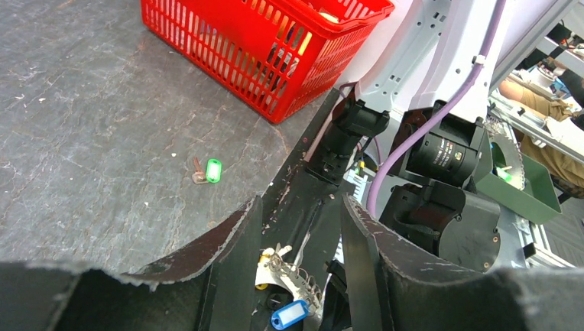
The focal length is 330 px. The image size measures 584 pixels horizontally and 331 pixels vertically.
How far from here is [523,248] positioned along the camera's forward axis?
2.251 ft

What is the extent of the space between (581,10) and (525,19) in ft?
0.604

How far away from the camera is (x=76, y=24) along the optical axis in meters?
0.638

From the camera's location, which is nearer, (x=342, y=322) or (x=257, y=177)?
(x=342, y=322)

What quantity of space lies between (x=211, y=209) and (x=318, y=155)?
238mm

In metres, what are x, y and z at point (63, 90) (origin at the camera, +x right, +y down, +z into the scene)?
(-0.355, -0.116, 0.520)

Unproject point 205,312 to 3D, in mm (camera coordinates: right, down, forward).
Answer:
(-17, 29, 65)

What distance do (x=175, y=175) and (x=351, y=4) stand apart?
0.535m

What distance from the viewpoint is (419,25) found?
1.422 ft

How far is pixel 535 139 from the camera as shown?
1.203 meters

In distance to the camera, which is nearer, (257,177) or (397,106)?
(257,177)

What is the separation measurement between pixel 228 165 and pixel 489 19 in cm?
40.6

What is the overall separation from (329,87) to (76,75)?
0.510 meters

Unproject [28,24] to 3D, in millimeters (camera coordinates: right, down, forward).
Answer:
(-463, -248, 590)

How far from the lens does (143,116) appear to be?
54.7 cm

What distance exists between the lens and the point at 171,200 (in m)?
0.465

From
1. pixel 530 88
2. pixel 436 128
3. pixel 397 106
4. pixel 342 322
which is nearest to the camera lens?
pixel 436 128

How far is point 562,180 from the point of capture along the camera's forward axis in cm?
135.4

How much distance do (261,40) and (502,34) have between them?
1.176 feet

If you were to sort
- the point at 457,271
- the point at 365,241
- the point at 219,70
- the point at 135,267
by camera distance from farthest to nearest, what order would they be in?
the point at 219,70 → the point at 135,267 → the point at 365,241 → the point at 457,271

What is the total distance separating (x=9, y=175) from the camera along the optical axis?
0.407 m

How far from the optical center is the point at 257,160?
1.897 feet
